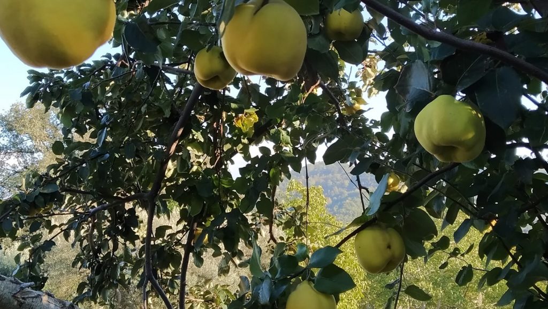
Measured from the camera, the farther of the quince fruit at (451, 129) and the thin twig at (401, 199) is the thin twig.
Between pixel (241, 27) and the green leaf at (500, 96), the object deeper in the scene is the green leaf at (500, 96).
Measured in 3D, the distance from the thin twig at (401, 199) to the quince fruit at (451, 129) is 0.18 m.
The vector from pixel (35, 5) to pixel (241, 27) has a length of 0.17 m.
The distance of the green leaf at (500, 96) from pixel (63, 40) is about 0.46 m.
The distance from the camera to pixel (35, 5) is 0.42 m.
